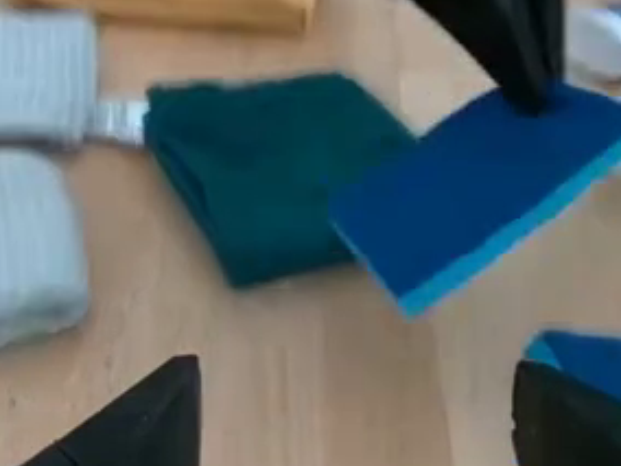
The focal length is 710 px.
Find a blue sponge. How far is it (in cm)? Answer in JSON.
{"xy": [440, 208], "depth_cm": 25.9}
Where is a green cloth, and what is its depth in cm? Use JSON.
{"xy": [265, 143], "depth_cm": 34.4}
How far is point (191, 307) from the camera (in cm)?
29.9
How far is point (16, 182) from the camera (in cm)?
30.4
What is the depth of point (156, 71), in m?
0.424
